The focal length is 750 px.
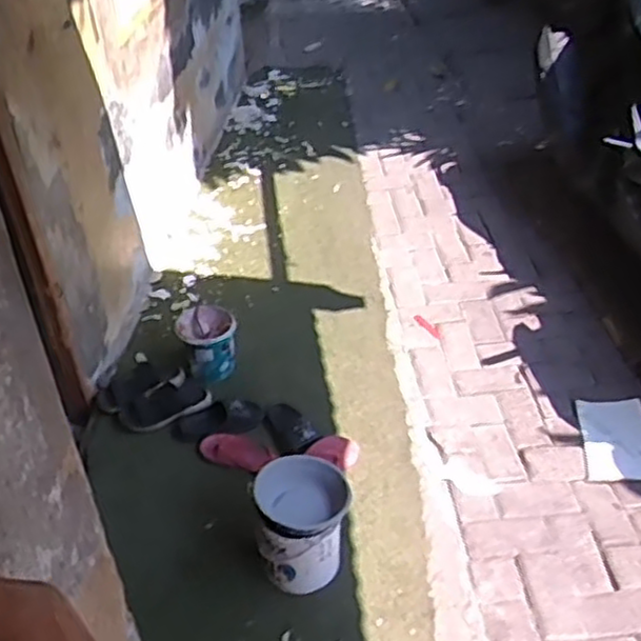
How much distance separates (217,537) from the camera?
1.828 m

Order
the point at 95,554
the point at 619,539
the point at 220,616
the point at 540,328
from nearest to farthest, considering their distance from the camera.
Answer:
the point at 95,554 < the point at 220,616 < the point at 619,539 < the point at 540,328

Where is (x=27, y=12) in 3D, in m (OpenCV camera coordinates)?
(-0.715, -0.754, 1.832)

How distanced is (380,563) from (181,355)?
876 millimetres

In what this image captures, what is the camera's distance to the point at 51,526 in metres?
0.820

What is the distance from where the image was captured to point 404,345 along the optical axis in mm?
2526

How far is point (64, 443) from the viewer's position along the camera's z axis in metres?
0.844

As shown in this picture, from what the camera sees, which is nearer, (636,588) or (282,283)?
(636,588)

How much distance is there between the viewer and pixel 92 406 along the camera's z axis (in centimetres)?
217.2

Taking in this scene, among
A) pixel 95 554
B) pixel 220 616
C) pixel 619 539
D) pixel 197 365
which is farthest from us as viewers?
pixel 197 365

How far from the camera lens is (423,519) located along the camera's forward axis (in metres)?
1.944

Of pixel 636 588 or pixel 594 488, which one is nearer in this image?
pixel 636 588

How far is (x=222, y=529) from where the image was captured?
5.949 feet

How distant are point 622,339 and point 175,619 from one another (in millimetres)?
1646

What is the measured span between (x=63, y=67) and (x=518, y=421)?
1.669 meters

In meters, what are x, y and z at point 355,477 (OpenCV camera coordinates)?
(0.091, 0.412, 1.988)

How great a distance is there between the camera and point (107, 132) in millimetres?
2345

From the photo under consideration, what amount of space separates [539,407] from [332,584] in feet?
3.010

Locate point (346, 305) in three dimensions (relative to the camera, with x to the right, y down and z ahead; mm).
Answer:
(92, -52, 2640)

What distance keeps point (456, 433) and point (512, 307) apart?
0.745 m

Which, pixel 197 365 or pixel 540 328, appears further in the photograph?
pixel 540 328

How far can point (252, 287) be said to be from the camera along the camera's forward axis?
267.5cm

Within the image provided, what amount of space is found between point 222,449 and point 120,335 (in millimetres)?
629
